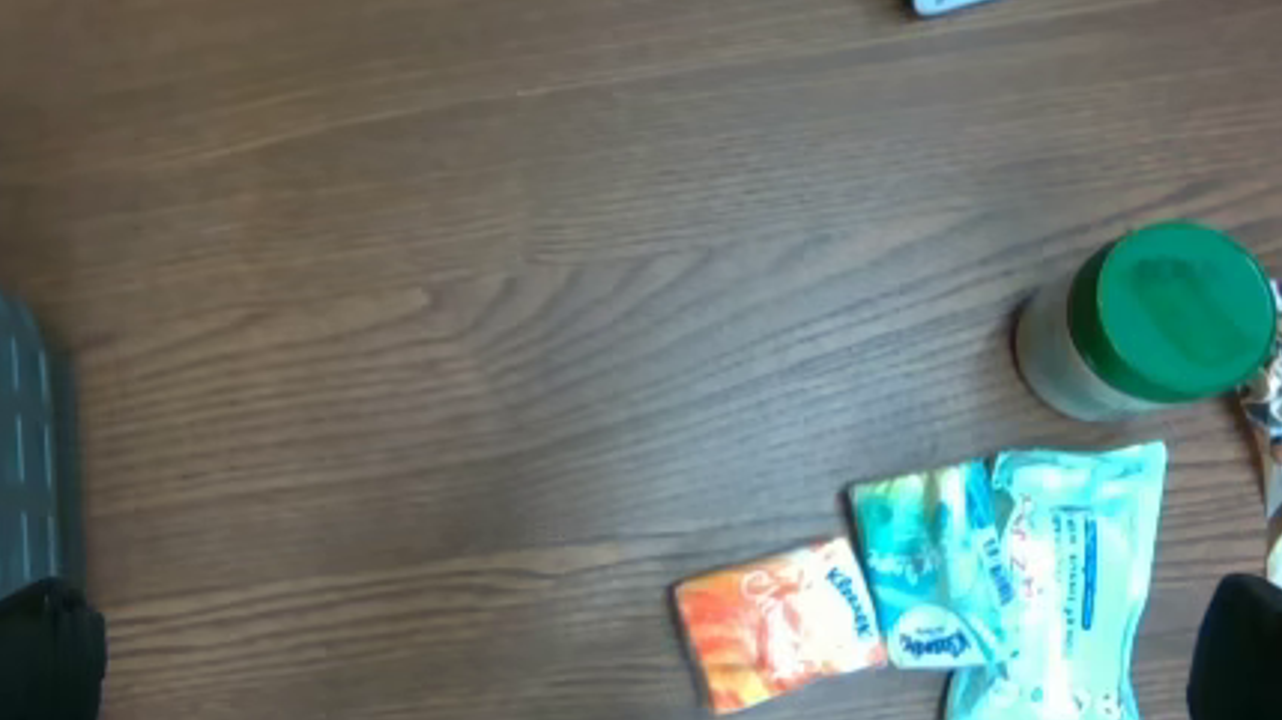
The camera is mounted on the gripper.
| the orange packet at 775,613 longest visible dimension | 7.3 cm |
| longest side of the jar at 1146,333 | 9.6 cm |
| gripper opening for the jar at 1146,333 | 6.3 cm |
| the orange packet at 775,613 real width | 4.9 cm |
